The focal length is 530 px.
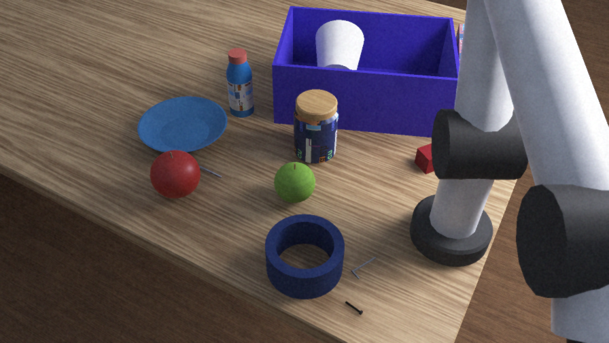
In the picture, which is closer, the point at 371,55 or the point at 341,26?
the point at 341,26

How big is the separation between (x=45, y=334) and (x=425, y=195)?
1120 mm

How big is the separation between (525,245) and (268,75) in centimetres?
70.9

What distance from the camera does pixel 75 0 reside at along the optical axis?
1.24 meters

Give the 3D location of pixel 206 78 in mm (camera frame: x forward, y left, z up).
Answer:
(1022, 191, 180)

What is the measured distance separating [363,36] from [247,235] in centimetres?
47.2

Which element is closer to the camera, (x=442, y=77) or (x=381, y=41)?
(x=442, y=77)

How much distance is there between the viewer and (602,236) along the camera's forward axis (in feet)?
1.16

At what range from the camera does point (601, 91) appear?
2.21 meters

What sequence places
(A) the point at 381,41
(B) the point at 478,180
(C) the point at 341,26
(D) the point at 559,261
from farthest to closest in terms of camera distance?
(A) the point at 381,41 → (C) the point at 341,26 → (B) the point at 478,180 → (D) the point at 559,261

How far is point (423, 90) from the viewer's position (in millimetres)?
841

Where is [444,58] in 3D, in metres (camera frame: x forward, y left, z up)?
(0.975, -0.259, 0.210)

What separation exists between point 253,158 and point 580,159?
0.55m

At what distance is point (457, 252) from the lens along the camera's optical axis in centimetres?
69.2

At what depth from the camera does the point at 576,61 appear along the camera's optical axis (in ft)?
1.44

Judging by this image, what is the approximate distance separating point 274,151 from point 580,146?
0.54m

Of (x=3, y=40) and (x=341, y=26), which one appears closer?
(x=341, y=26)

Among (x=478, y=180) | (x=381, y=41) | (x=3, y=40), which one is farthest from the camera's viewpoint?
(x=3, y=40)

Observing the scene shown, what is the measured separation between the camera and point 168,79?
101.9 centimetres

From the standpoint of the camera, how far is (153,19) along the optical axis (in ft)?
3.88

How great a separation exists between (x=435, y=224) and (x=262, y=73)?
0.49 metres

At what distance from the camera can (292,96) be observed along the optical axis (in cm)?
88.2

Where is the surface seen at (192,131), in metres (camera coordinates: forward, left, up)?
(0.904, 0.192, 0.069)
